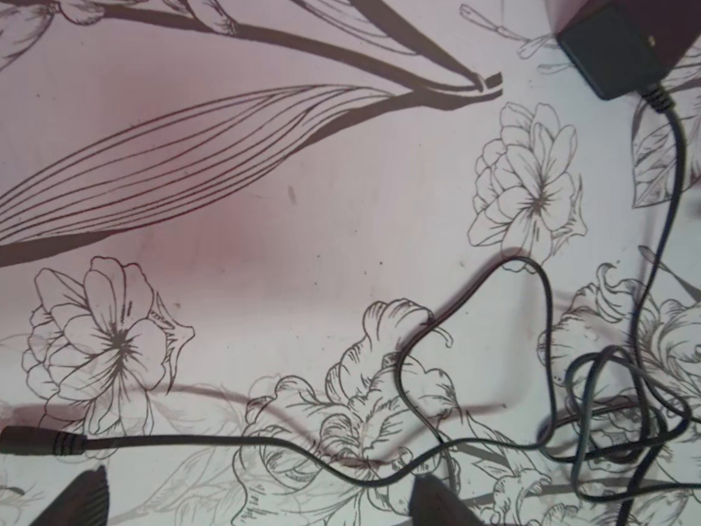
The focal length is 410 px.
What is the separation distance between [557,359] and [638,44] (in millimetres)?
115

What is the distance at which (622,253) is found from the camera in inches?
8.16

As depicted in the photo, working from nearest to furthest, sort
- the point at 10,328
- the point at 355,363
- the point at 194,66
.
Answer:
the point at 10,328, the point at 194,66, the point at 355,363

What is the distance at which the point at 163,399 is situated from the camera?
133 mm

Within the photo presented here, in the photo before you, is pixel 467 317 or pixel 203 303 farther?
pixel 467 317

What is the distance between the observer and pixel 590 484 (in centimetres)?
20.0

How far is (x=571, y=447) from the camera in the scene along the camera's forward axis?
0.645 feet

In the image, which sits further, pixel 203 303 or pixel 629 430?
pixel 629 430

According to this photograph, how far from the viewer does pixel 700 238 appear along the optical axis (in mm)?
223

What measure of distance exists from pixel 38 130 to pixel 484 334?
0.181 metres

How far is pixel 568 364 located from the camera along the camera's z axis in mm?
196

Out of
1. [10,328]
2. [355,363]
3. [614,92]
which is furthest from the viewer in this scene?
[614,92]

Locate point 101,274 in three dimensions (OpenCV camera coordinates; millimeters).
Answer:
(-85, 4, 125)

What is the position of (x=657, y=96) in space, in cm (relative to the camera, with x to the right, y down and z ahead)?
(11.7, -6.1, 19.4)

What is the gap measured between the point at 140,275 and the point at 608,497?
209mm

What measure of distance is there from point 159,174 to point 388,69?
9.6cm

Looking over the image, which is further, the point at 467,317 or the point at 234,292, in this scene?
the point at 467,317

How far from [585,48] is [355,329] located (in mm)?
140

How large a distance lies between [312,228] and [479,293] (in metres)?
0.073

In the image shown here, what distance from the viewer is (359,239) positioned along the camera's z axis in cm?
16.1

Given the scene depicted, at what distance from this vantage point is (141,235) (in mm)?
130

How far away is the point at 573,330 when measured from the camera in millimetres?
197

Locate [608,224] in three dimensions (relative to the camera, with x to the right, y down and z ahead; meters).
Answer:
(0.106, -0.015, 0.205)
